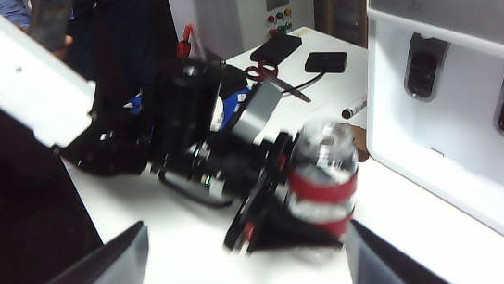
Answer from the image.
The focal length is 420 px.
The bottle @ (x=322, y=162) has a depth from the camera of 36.6 cm.
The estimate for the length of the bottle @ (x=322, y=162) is 9.7 cm.
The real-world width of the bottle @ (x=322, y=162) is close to 5.9 cm.
